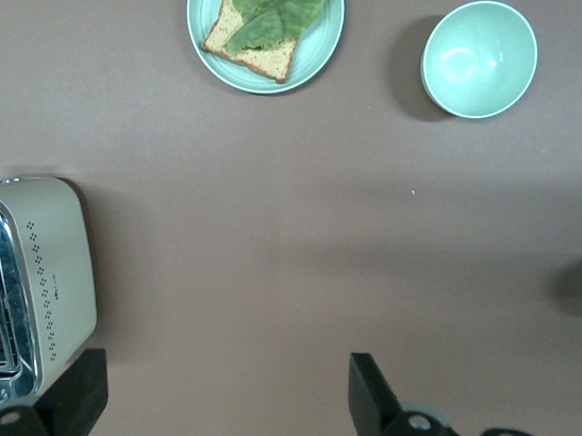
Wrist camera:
(1) If you kept only the pixel columns with index below width / 2, would the toaster still be visible?
Solution: Yes.
(2) If this photo were printed on thin paper and viewed from the front, which side would the toaster be on, left or right?
Solution: Left.
